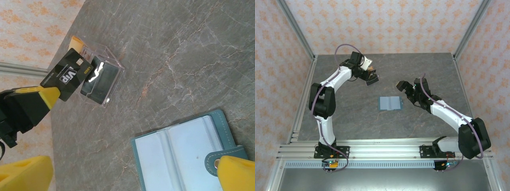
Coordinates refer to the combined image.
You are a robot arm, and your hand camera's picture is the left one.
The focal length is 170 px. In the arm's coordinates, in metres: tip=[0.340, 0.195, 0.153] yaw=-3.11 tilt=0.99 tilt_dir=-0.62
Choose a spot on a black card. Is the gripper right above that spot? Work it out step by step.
Black card: pixel (66, 74)
Spot straight below the gripper: (228, 140)
Offset right in the image ≈ -0.228 m
Offset up in the image ≈ 0.098 m
Image right, in the arm's axes = (cos(yaw), sin(yaw)) = (cos(-3.11), sin(-3.11)) = (-1.000, -0.032)
Image up, in the arm's axes = (-sin(yaw), cos(yaw)) = (0.032, -1.000)
Move = offset right * image right + offset up * image up = -0.228 * (-1.000, -0.032) + 0.098 * (0.032, -1.000) = (0.231, -0.091) m
Target = tip + move = (0.340, 0.195) + (0.231, -0.091) = (0.571, 0.104) m
Length of the move = sqrt(0.231^2 + (-0.091)^2) = 0.248 m
Lined up (within 0.02 m)? 0.248 >= 0.02, so no
